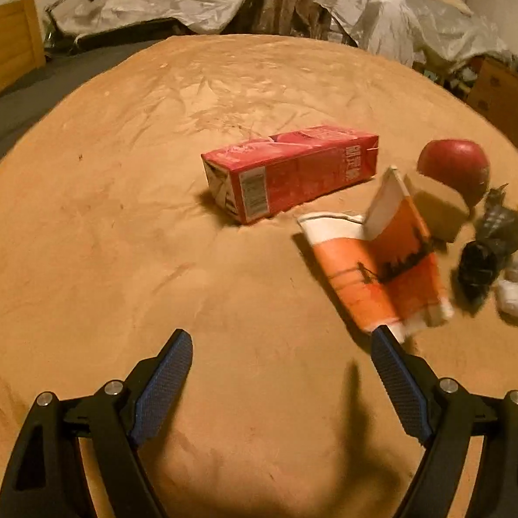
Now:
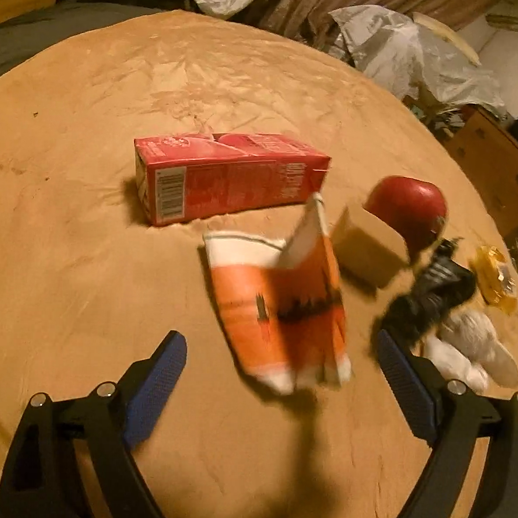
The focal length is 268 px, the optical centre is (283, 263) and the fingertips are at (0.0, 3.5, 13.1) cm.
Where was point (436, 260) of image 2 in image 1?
[490, 209]
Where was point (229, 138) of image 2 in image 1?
[285, 137]
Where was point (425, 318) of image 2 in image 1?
[494, 262]
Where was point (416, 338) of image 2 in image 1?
[490, 282]
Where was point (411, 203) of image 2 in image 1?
[457, 161]
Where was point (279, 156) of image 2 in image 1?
[337, 143]
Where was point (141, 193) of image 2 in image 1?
[220, 200]
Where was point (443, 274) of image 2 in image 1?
[499, 219]
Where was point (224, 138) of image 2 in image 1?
[281, 137]
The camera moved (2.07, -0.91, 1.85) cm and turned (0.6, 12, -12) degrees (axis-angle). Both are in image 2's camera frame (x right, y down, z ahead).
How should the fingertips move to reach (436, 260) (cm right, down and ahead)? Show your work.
Match in image 1: (490, 209)
Lens distortion: too large to triangulate
Depth by eye ≈ 19.4 cm
Right of the camera ≈ 12.5 cm
Down from the camera ≈ -0.3 cm
From the fingertips = (right, down, depth) - fingertips = (12.5, -0.3, 19.4) - (0.0, 3.5, 13.1) = (12.5, -3.8, 6.3) cm
Between the fingers? no
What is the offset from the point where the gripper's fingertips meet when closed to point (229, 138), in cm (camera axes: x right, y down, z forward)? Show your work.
Match in image 1: (285, 137)
Lens distortion: too large to triangulate
Depth by eye ≈ 15.5 cm
Right of the camera ≈ -3.5 cm
Down from the camera ≈ -8.0 cm
From the fingertips = (right, down, depth) - fingertips = (-3.5, -8.0, 15.5) - (0.0, 3.5, 13.1) = (-3.5, -11.5, 2.4) cm
Between the fingers? no
